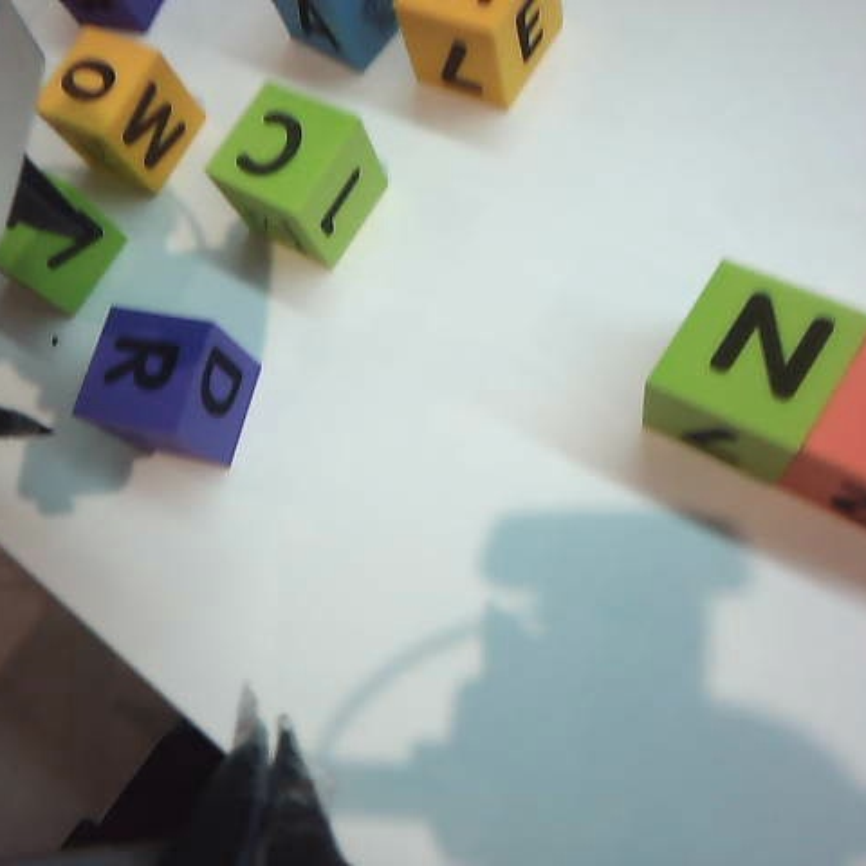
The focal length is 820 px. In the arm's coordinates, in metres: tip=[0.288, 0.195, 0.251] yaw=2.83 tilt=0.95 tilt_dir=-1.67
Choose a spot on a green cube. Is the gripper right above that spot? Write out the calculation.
Green cube: at (56, 266)
Where the gripper would land: (505, 749)
Error right in the image: about -0.196 m
Error up in the image: about 0.210 m
Image right, in the arm's axes = (cos(yaw), sin(yaw)) = (cos(2.83), sin(2.83)) = (-0.952, 0.307)
Image up, in the arm's axes = (-sin(yaw), cos(yaw)) = (-0.307, -0.952)
Move = error right * image right + error up * image up = -0.196 * (-0.952, 0.307) + 0.210 * (-0.307, -0.952) = (0.122, -0.260) m
Goal = tip + move = (0.288, 0.195) + (0.122, -0.260) = (0.410, -0.065) m
Distance to move = sqrt(0.122^2 + (-0.260)^2) = 0.287 m
Lined up (within 0.02 m)? 0.287 >= 0.02, so no
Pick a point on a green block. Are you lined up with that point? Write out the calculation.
Green block: at (742, 383)
Where the gripper would land: (505, 749)
Error right in the image: about 0.087 m
Error up in the image: about 0.110 m
Image right, in the arm's axes = (cos(yaw), sin(yaw)) = (cos(2.83), sin(2.83)) = (-0.952, 0.307)
Image up, in the arm's axes = (-sin(yaw), cos(yaw)) = (-0.307, -0.952)
Move = error right * image right + error up * image up = 0.087 * (-0.952, 0.307) + 0.110 * (-0.307, -0.952) = (-0.117, -0.078) m
Goal = tip + move = (0.288, 0.195) + (-0.117, -0.078) = (0.171, 0.117) m
Distance to move = sqrt((-0.117)^2 + (-0.078)^2) = 0.141 m
Lined up (within 0.02 m)? 0.141 >= 0.02, so no
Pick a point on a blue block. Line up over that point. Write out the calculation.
Blue block: at (349, 31)
Where the gripper would land: (505, 749)
Error right in the image: about -0.052 m
Error up in the image: about 0.311 m
Image right, in the arm's axes = (cos(yaw), sin(yaw)) = (cos(2.83), sin(2.83)) = (-0.952, 0.307)
Image up, in the arm's axes = (-sin(yaw), cos(yaw)) = (-0.307, -0.952)
Move = error right * image right + error up * image up = -0.052 * (-0.952, 0.307) + 0.311 * (-0.307, -0.952) = (-0.046, -0.312) m
Goal = tip + move = (0.288, 0.195) + (-0.046, -0.312) = (0.242, -0.117) m
Distance to move = sqrt((-0.046)^2 + (-0.312)^2) = 0.315 m
Already lined up (within 0.02 m)? 0.315 >= 0.02, so no
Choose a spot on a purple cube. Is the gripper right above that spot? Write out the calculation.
Purple cube: at (168, 383)
Where the gripper would land: (505, 749)
Error right in the image: about -0.118 m
Error up in the image: about 0.132 m
Image right, in the arm's axes = (cos(yaw), sin(yaw)) = (cos(2.83), sin(2.83)) = (-0.952, 0.307)
Image up, in the arm's axes = (-sin(yaw), cos(yaw)) = (-0.307, -0.952)
Move = error right * image right + error up * image up = -0.118 * (-0.952, 0.307) + 0.132 * (-0.307, -0.952) = (0.072, -0.162) m
Goal = tip + move = (0.288, 0.195) + (0.072, -0.162) = (0.360, 0.033) m
Distance to move = sqrt(0.072^2 + (-0.162)^2) = 0.177 m
Lined up (within 0.02 m)? 0.177 >= 0.02, so no
